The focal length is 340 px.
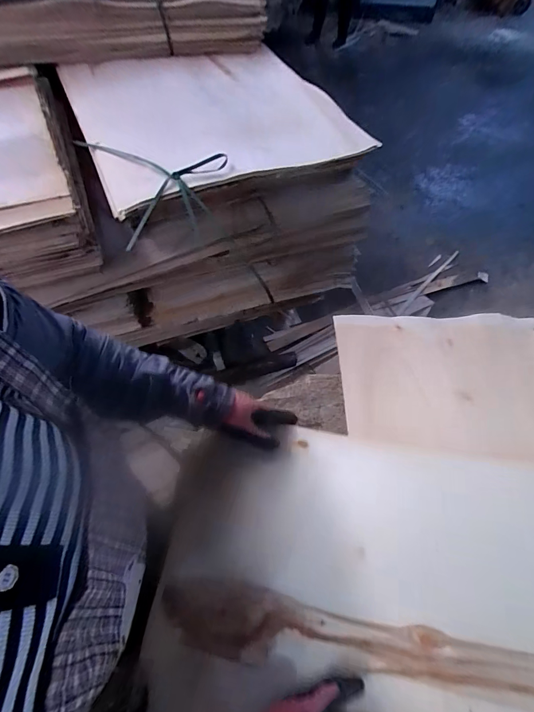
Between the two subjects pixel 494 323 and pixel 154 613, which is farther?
pixel 494 323

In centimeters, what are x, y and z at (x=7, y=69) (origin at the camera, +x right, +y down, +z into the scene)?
(-61.9, -68.5, 80.9)

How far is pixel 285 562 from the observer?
1.293 feet

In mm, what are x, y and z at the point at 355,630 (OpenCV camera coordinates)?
(92, 286, 353)

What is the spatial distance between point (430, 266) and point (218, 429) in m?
1.882

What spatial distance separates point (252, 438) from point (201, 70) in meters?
1.018

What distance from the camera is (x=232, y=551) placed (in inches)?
15.75

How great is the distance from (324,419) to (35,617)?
42.3 centimetres

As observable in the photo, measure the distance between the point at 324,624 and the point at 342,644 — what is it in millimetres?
24

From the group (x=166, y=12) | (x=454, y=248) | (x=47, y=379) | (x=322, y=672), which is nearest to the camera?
(x=47, y=379)

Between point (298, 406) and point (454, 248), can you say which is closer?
point (298, 406)

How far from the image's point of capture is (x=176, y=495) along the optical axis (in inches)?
16.52

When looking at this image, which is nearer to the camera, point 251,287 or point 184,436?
point 184,436

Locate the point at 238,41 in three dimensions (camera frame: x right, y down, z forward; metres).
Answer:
(-0.084, -0.917, 0.989)

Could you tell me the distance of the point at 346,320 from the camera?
67.8 cm

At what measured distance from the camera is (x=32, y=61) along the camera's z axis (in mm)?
819

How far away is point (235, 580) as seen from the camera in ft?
1.258

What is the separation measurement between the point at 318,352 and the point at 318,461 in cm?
107.0

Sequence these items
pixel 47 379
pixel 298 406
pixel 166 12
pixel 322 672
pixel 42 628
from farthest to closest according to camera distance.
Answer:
1. pixel 166 12
2. pixel 298 406
3. pixel 322 672
4. pixel 47 379
5. pixel 42 628

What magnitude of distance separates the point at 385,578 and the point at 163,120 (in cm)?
111.3

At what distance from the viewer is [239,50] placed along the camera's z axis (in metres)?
1.006

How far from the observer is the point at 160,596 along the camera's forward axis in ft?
1.229

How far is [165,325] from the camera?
3.040 ft
